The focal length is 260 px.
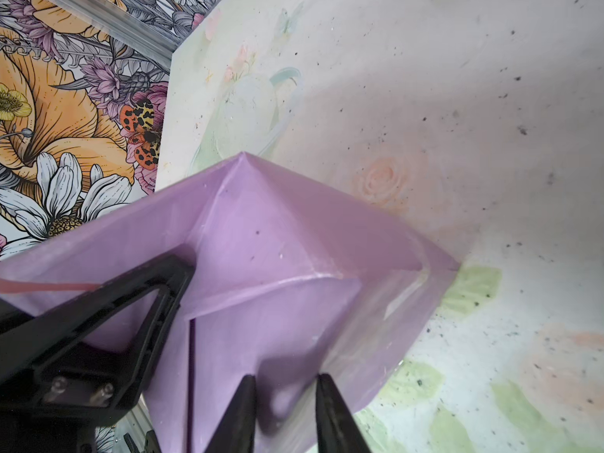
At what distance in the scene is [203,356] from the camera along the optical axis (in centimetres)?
10.9

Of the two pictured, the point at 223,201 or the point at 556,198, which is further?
the point at 556,198

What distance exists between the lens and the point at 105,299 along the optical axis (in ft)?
0.326

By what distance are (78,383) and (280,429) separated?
0.091m

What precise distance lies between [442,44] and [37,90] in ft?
2.227

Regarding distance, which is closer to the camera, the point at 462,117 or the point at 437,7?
the point at 462,117

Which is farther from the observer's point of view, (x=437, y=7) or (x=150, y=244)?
(x=437, y=7)

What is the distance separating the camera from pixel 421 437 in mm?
173

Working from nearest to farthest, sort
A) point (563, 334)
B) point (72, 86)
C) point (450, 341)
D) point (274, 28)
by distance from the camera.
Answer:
point (563, 334), point (450, 341), point (274, 28), point (72, 86)

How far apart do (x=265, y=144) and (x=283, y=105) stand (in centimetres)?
4.8

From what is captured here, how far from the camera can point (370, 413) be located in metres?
0.196

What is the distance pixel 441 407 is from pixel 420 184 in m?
0.140

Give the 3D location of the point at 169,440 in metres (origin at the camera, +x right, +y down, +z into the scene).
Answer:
(-0.064, 0.096, 0.116)

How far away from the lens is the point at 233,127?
0.380m

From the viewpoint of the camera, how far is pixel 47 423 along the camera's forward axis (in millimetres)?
98

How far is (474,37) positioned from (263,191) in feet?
0.623

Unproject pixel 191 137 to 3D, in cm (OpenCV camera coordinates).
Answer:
(-20.7, -15.2, 47.7)

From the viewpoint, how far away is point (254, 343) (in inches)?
3.54

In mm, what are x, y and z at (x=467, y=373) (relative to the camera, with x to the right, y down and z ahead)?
(100, 84, 162)

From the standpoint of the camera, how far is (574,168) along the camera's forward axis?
5.82 inches

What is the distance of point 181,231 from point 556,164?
0.198m

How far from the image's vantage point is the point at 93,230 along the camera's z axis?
9.5cm

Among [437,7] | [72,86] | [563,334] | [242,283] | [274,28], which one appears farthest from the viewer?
[72,86]
